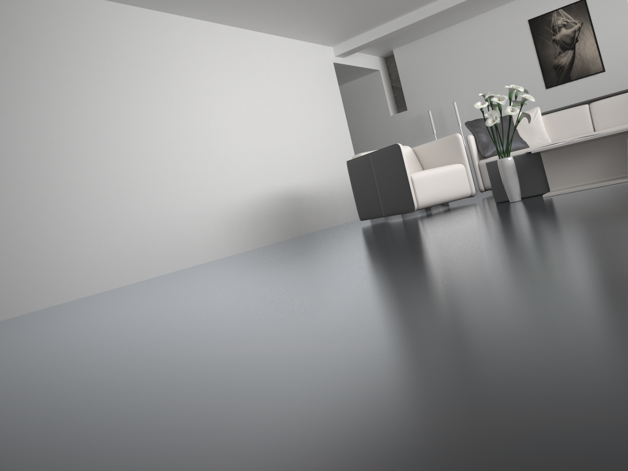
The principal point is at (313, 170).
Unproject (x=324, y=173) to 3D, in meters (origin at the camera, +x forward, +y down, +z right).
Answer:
(6.96, 0.04, 0.14)

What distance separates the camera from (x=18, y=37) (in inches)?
162

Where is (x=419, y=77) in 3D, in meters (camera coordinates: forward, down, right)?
(8.50, -1.47, 1.67)

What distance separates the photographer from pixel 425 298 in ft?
4.01

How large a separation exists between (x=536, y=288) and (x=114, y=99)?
169 inches

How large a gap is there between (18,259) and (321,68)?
4.74 m

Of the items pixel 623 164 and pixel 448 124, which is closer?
pixel 623 164

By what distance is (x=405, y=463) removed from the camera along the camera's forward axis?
0.51 metres

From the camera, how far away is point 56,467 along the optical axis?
0.70m

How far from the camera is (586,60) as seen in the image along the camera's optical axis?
7121 millimetres

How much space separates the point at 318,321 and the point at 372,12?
6.03 metres

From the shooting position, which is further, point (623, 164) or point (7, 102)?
point (7, 102)

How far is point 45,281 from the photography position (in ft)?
12.7

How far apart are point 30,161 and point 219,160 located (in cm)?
191

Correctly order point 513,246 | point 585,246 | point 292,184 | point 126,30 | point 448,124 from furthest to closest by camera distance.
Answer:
point 448,124
point 292,184
point 126,30
point 513,246
point 585,246

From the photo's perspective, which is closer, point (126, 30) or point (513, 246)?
point (513, 246)

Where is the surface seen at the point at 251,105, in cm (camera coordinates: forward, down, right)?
(611, -74, -71)

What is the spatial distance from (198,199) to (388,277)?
12.4ft

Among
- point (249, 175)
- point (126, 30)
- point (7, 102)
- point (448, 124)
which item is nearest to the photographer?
point (7, 102)

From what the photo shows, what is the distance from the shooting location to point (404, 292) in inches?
53.2

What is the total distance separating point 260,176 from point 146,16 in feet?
6.58

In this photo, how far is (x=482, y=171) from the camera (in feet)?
18.2

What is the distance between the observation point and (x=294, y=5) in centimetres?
595
